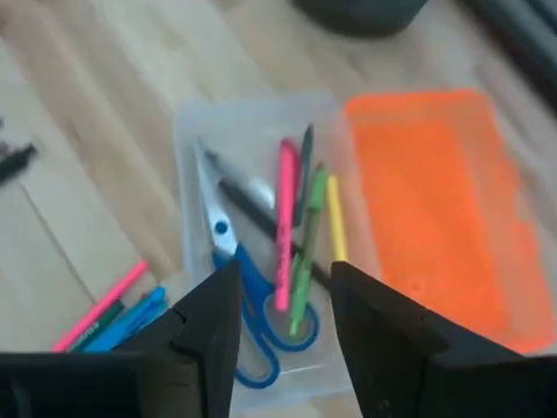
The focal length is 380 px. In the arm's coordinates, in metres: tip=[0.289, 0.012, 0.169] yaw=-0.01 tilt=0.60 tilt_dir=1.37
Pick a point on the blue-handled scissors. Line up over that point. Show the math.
Blue-handled scissors: pixel (250, 304)
Spot straight below the gripper: (235, 290)
Offset right in the image ≈ 0.011 m
Offset up in the image ≈ -0.011 m
Image right, in the arm's axes = (cos(yaw), sin(yaw)) = (cos(-0.01), sin(-0.01)) = (1.000, -0.010)
Image up, in the arm's axes = (-sin(yaw), cos(yaw)) = (0.010, 1.000)
Move = offset right × image right + offset up × image up = 0.011 × (1.000, -0.010) + (-0.011) × (0.010, 1.000) = (0.011, -0.011) m
New position = tip + move = (0.289, 0.012) + (0.011, -0.011) = (0.300, 0.001) m
Distance to move = √(0.011² + (-0.011)²) = 0.016 m
Lined up to begin with (within 0.02 m)? 0.016 < 0.02, so yes
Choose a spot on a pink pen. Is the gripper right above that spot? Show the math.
Pink pen: pixel (284, 221)
Spot straight below the gripper: (235, 290)
Offset right in the image ≈ 0.035 m
Offset up in the image ≈ 0.050 m
Image right, in the arm's axes = (cos(yaw), sin(yaw)) = (cos(-0.01), sin(-0.01)) = (1.000, -0.010)
Image up, in the arm's axes = (-sin(yaw), cos(yaw)) = (0.010, 1.000)
Move = offset right × image right + offset up × image up = 0.035 × (1.000, -0.010) + 0.050 × (0.010, 1.000) = (0.036, 0.050) m
New position = tip + move = (0.289, 0.012) + (0.036, 0.050) = (0.325, 0.062) m
Distance to move = √(0.036² + 0.050²) = 0.062 m
Lined up (within 0.02 m)? 0.062 ≥ 0.02, so no
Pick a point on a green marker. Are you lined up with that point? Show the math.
Green marker: pixel (308, 251)
Spot straight below the gripper: (235, 290)
Offset right in the image ≈ 0.053 m
Offset up in the image ≈ 0.028 m
Image right, in the arm's axes = (cos(yaw), sin(yaw)) = (cos(-0.01), sin(-0.01)) = (1.000, -0.010)
Image up, in the arm's axes = (-sin(yaw), cos(yaw)) = (0.010, 1.000)
Move = offset right × image right + offset up × image up = 0.053 × (1.000, -0.010) + 0.028 × (0.010, 1.000) = (0.053, 0.027) m
New position = tip + move = (0.289, 0.012) + (0.053, 0.027) = (0.342, 0.039) m
Distance to move = √(0.053² + 0.027²) = 0.059 m
Lined up (within 0.02 m)? 0.059 ≥ 0.02, so no
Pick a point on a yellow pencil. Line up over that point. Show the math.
Yellow pencil: pixel (335, 221)
Spot straight below the gripper: (235, 290)
Offset right in the image ≈ 0.075 m
Offset up in the image ≈ 0.052 m
Image right, in the arm's axes = (cos(yaw), sin(yaw)) = (cos(-0.01), sin(-0.01)) = (1.000, -0.010)
Image up, in the arm's axes = (-sin(yaw), cos(yaw)) = (0.010, 1.000)
Move = offset right × image right + offset up × image up = 0.075 × (1.000, -0.010) + 0.052 × (0.010, 1.000) = (0.076, 0.051) m
New position = tip + move = (0.289, 0.012) + (0.076, 0.051) = (0.365, 0.063) m
Distance to move = √(0.076² + 0.051²) = 0.092 m
Lined up to begin with (within 0.02 m)? 0.092 ≥ 0.02, so no
